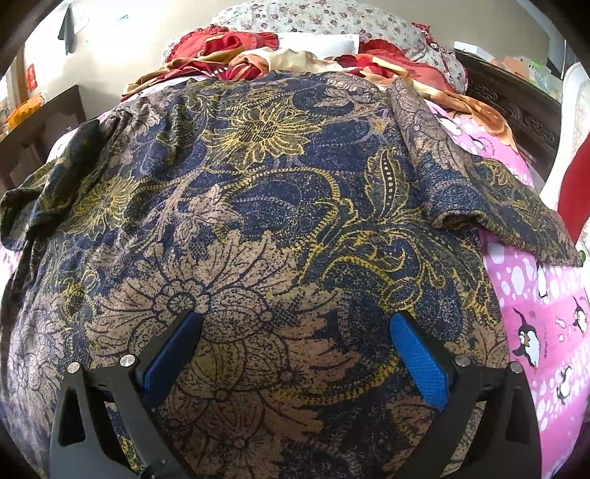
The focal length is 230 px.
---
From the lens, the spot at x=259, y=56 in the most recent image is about 257 mm away.
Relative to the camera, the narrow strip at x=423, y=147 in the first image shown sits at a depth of 126 mm.
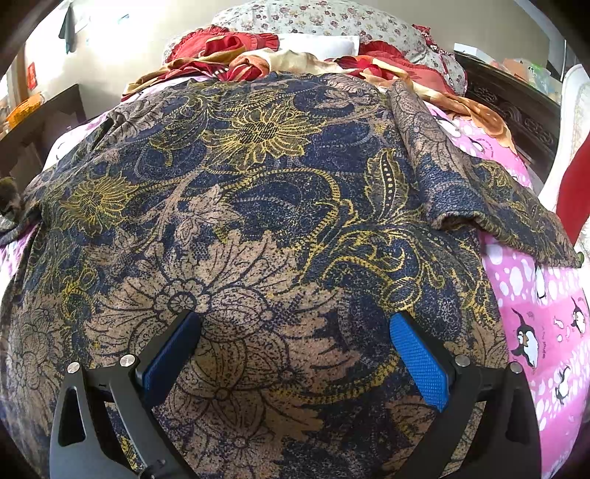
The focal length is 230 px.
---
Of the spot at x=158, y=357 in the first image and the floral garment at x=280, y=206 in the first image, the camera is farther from the floral garment at x=280, y=206 in the first image.
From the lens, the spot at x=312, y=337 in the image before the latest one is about 97 mm away.
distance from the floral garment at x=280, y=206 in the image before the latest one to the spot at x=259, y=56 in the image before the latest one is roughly 300 mm
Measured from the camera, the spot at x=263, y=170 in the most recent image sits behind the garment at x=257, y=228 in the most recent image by 24 mm.
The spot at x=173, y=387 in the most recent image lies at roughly 79 mm from the camera.
